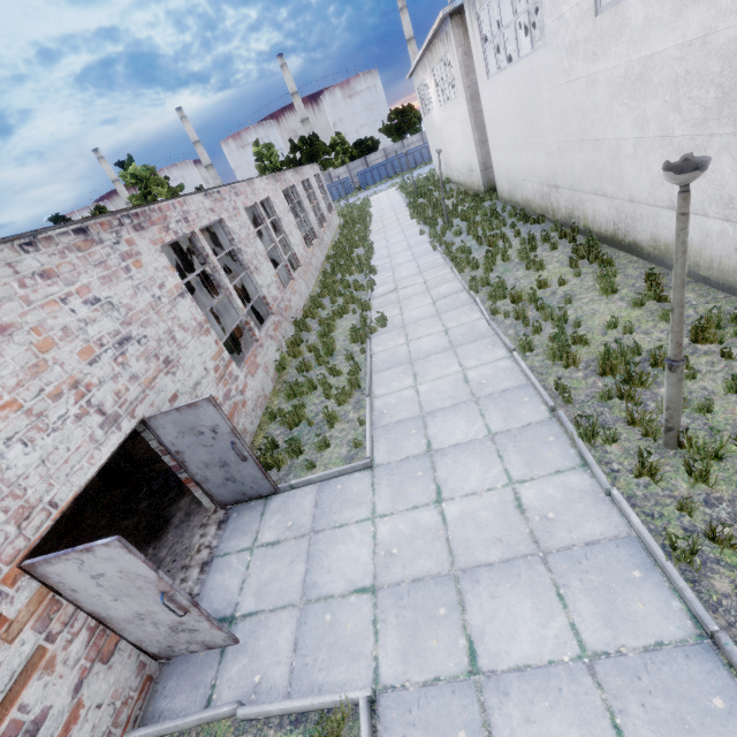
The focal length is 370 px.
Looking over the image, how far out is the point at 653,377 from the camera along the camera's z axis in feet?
18.6

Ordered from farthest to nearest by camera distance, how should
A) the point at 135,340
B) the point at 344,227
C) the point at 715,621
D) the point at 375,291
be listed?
the point at 344,227 → the point at 375,291 → the point at 135,340 → the point at 715,621

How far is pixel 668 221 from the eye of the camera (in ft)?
24.5

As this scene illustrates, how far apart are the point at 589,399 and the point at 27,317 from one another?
306 inches

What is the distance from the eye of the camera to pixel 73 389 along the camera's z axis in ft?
15.5

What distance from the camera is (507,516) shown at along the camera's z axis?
466cm

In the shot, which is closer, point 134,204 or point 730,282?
point 730,282

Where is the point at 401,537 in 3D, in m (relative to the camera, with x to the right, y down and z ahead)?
(0.44, 2.27, 4.96)

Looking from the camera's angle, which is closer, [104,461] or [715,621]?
[715,621]

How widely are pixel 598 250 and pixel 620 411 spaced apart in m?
6.03

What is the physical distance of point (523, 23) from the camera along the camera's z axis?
14.6 meters

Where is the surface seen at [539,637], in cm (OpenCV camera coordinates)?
(165, 259, 355)

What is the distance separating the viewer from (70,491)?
169 inches

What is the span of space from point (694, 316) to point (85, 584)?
9.55 metres

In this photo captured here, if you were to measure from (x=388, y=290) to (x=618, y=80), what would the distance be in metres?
7.79

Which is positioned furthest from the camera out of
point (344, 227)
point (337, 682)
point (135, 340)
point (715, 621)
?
point (344, 227)

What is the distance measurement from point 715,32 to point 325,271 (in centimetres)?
1466

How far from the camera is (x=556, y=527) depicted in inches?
170

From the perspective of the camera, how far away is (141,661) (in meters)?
4.46

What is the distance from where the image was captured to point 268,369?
10.3m

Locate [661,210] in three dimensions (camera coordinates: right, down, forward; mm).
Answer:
(6005, -3244, 7551)

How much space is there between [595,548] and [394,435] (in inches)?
136

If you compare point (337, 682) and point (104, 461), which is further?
point (104, 461)
